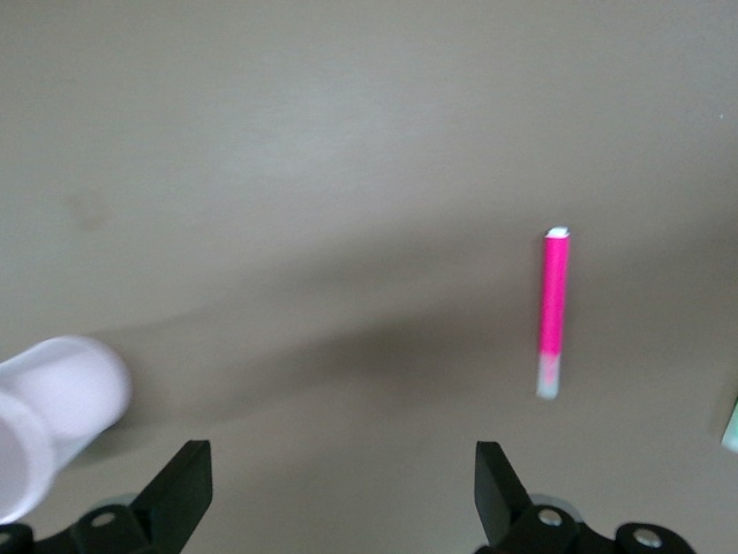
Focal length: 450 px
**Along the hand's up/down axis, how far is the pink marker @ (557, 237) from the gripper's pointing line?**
Up: 3 inches.

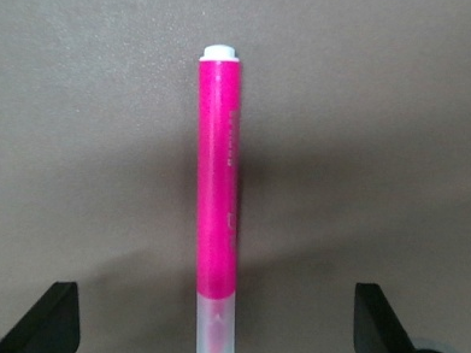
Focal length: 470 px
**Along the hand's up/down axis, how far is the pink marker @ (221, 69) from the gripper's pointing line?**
Up: 3 inches.

